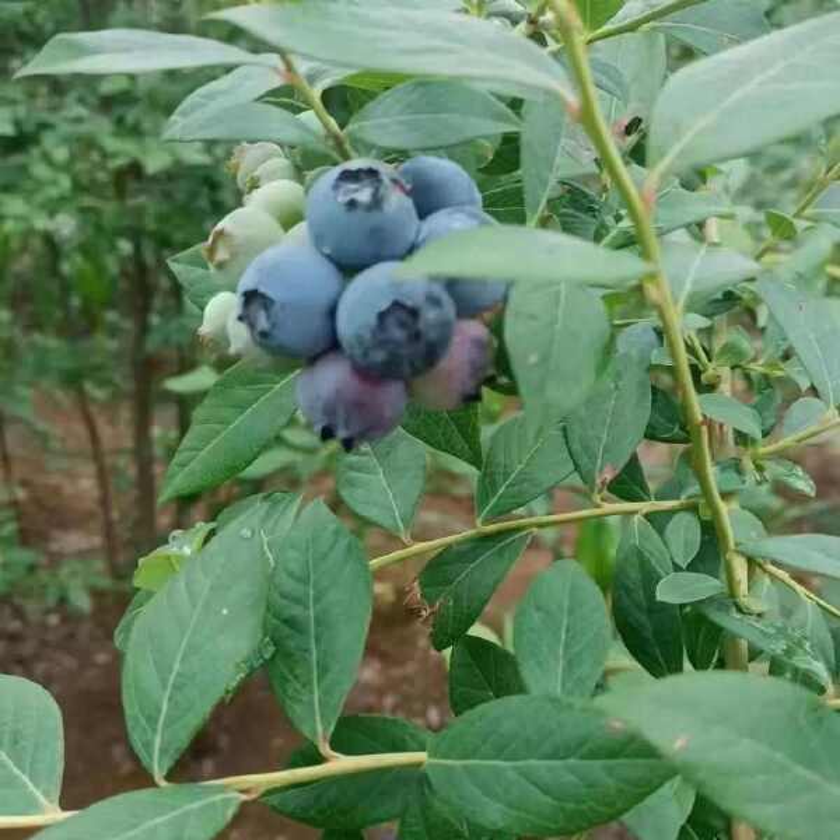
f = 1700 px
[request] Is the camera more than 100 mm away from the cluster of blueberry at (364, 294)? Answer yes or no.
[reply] yes
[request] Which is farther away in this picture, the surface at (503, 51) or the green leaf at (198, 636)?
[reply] the green leaf at (198, 636)
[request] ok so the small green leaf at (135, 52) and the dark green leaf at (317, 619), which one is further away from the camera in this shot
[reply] the dark green leaf
